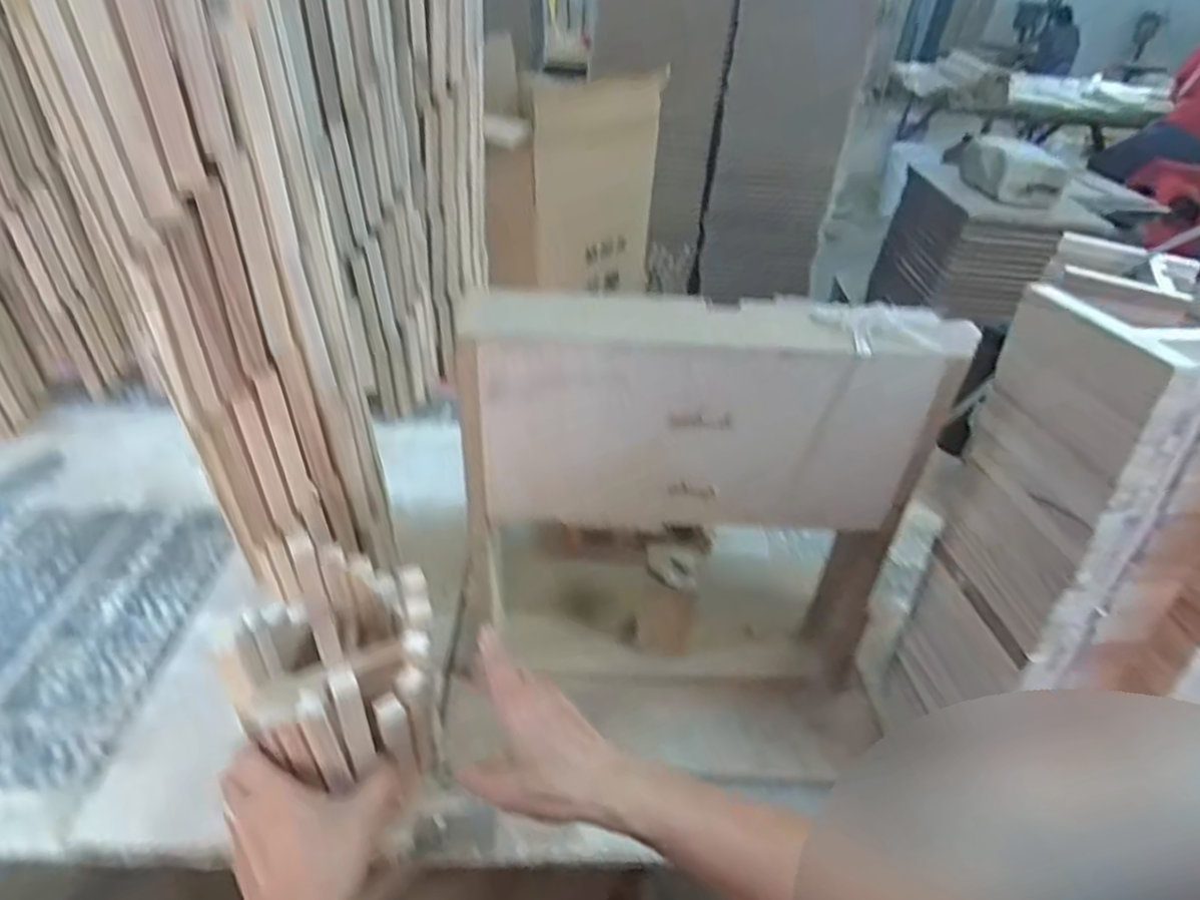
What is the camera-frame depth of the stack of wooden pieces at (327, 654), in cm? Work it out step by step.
Opposite edges: (331, 544), (331, 792)
Actual size across the view ≈ 21.0 cm
Size in the image = 792 - 544 = 248 px
Focal length ≈ 680 px
Distance from the camera = focal length · actual size / size in the image = 680 · 21.0 / 248 = 57.6 cm
